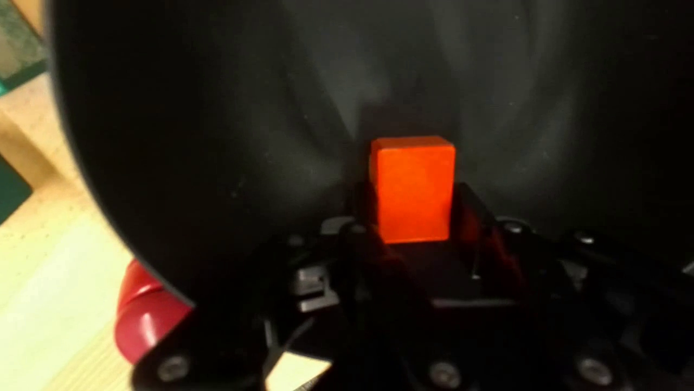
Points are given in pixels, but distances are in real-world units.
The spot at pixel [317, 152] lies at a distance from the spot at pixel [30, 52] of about 9.9 cm.
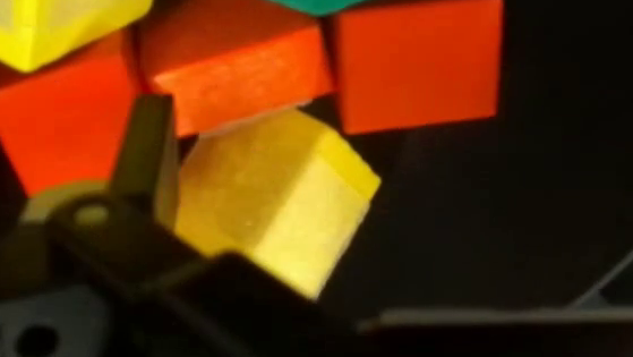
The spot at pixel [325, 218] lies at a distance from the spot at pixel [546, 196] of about 4.9 cm.
